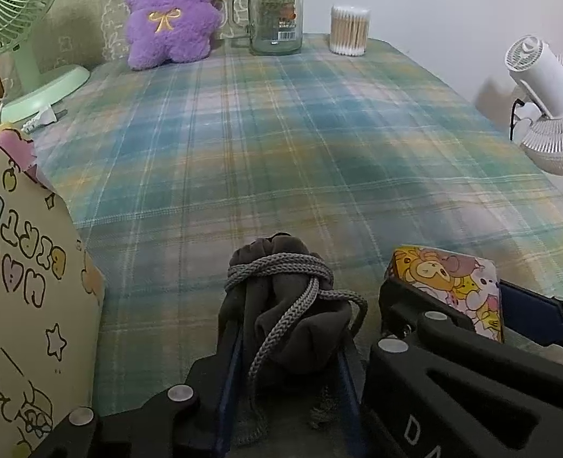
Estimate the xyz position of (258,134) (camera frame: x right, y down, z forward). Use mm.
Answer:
(-18, -74, 255)

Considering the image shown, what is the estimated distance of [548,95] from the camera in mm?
426

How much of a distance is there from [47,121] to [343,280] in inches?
14.69

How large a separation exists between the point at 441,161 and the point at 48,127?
40.5cm

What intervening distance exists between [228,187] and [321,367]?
0.140 metres

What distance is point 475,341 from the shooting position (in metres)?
0.067

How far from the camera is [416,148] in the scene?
0.245 metres

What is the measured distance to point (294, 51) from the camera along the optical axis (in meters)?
0.421

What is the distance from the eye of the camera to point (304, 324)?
0.319 feet

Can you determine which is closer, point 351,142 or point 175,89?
point 351,142

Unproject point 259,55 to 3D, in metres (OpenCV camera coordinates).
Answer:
(-0.031, -0.240, 0.417)

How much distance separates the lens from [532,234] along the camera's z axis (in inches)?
7.09

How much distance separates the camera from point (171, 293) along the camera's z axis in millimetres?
154

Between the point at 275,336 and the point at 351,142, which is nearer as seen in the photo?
the point at 275,336

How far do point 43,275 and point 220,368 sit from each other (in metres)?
0.071

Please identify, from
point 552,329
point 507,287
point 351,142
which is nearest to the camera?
point 552,329

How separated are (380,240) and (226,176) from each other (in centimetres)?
10.7

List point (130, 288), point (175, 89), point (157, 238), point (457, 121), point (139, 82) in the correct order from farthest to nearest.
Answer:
point (139, 82) > point (175, 89) > point (457, 121) > point (157, 238) > point (130, 288)

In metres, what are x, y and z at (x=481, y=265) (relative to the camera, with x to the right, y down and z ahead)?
(0.090, 0.016, 0.129)

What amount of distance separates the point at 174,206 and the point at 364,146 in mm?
145

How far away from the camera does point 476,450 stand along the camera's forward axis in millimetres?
34

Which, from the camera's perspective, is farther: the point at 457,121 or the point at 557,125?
the point at 557,125

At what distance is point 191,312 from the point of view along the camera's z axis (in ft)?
0.479
